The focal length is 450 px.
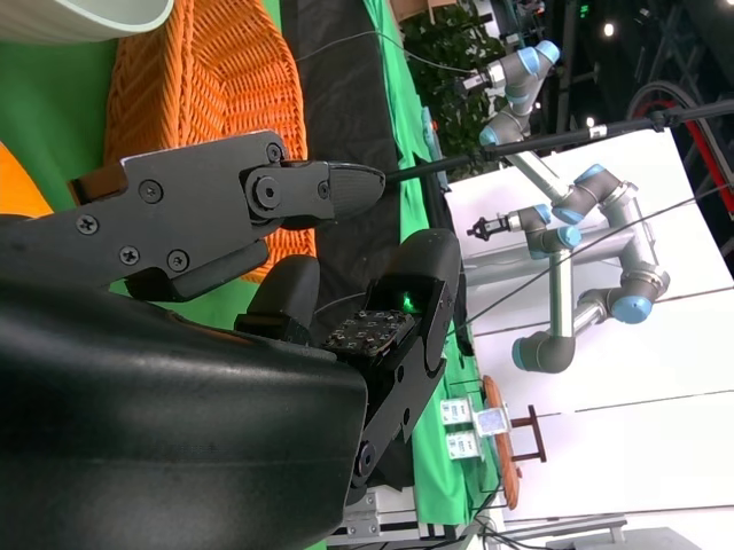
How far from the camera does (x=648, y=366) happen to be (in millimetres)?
1816

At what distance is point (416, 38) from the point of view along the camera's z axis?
14.607 ft

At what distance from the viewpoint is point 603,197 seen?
1.696 m

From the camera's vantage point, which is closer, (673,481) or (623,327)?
(673,481)

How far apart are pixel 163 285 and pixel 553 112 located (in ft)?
21.241

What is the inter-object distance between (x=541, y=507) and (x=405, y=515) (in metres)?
1.286

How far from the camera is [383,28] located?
4.096 ft

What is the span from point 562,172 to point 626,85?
4.103 metres

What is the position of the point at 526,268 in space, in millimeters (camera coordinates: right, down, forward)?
(607, -20, 1741)

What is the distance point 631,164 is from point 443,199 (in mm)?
1082

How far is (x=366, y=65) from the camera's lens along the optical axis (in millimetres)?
1098

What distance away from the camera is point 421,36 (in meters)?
4.434

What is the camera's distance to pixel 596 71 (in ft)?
18.137

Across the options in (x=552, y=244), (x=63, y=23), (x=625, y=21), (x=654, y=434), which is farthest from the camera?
(x=625, y=21)

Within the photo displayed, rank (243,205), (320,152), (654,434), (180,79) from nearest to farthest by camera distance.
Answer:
1. (243,205)
2. (180,79)
3. (320,152)
4. (654,434)

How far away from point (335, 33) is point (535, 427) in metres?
1.080

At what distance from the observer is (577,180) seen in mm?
1750

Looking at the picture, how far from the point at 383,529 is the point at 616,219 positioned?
56.64 inches

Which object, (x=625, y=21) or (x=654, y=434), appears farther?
(x=625, y=21)

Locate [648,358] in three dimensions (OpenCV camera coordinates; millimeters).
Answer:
(1140, 347, 1819)

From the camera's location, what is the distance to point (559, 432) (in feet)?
6.117

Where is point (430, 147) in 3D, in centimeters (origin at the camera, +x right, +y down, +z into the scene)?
(23.7, -50.8, 178.9)

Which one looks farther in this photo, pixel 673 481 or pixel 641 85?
pixel 641 85
